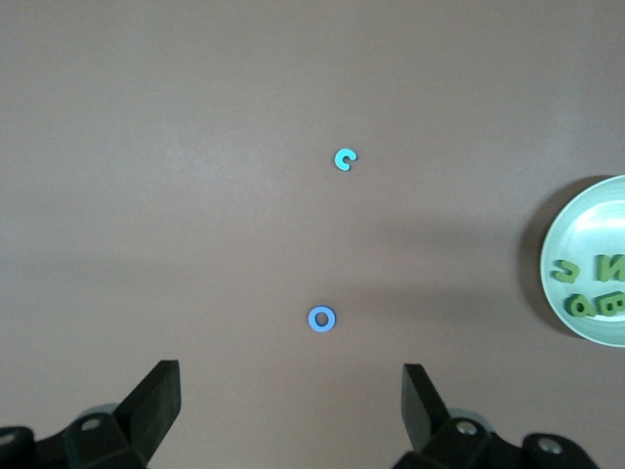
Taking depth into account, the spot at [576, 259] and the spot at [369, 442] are 34.1 cm apart.
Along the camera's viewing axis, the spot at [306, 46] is 43.7 cm out.
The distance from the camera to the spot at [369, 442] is 48.8 cm.
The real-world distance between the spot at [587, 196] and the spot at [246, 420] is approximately 49.3 cm.
